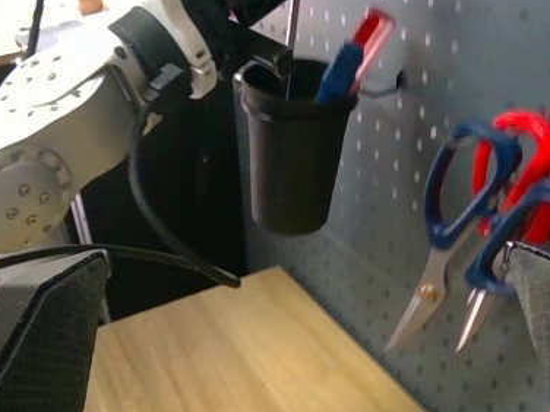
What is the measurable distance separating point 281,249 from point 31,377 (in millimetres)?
616

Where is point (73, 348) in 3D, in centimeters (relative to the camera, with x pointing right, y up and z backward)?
(-3.0, -2.1, -8.5)

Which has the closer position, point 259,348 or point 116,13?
point 116,13

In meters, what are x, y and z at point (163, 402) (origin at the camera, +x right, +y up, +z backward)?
(-0.097, -0.171, -0.494)

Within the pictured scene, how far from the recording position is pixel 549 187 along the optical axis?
0.257m

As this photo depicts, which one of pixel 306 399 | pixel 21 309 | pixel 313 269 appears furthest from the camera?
pixel 313 269

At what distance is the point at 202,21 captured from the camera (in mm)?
282

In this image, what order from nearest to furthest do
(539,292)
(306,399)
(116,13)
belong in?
(539,292)
(116,13)
(306,399)

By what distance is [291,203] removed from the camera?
16.33 inches

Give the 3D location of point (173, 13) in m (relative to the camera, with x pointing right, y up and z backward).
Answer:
(-0.047, 0.089, -0.266)

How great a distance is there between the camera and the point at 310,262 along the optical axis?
0.619m

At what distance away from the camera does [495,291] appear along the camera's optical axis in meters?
0.319

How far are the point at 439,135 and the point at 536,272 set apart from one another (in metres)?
0.287

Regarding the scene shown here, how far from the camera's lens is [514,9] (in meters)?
0.297

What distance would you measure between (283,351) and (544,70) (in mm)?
351

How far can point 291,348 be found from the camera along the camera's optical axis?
549mm

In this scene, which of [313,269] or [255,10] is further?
[313,269]

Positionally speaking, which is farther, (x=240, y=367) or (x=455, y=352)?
(x=240, y=367)

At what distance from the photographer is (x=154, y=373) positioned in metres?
0.526

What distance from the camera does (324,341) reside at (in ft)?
1.821

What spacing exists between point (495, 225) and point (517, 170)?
3.0 centimetres

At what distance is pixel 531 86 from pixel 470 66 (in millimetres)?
43

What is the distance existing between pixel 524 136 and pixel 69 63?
226 millimetres
